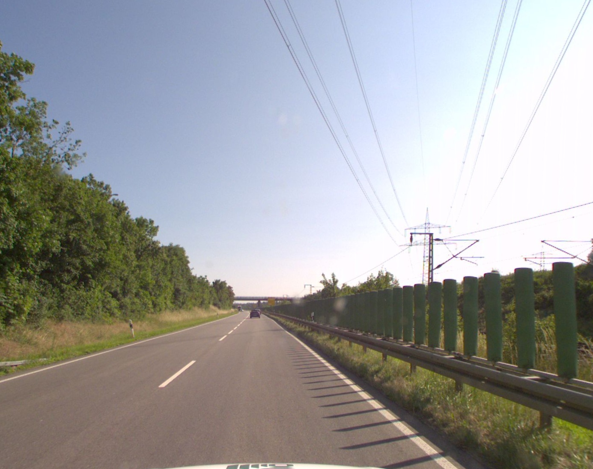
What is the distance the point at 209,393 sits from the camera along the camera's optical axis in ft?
23.2

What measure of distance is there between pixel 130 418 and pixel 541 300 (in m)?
53.7

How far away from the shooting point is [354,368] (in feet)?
32.2

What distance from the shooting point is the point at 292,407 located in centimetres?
601

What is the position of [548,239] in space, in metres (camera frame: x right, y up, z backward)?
(17.68, -0.57, -31.85)

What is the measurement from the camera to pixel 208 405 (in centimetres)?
606

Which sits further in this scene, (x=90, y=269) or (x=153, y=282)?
(x=153, y=282)

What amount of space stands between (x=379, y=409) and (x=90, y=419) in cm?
416

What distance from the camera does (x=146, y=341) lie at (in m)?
19.5

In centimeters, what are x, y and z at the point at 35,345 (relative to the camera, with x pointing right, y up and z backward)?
(-945, -388, -1368)

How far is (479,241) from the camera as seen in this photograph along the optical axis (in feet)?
104

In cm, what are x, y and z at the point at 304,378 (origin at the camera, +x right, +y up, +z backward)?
(16, -301, -852)

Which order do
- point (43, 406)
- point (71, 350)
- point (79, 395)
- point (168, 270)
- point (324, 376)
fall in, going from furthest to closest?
point (168, 270)
point (71, 350)
point (324, 376)
point (79, 395)
point (43, 406)

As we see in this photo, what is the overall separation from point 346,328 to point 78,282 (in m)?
17.2

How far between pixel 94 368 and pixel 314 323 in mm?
12502

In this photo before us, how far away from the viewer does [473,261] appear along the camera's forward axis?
103ft

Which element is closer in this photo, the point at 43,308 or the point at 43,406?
the point at 43,406

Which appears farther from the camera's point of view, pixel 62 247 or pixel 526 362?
pixel 62 247

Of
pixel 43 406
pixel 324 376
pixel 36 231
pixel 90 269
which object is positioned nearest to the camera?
pixel 43 406

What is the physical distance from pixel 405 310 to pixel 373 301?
8.84 ft

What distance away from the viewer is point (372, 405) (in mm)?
6139

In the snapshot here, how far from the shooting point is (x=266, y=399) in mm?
6567

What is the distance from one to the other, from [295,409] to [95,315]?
22.7 meters
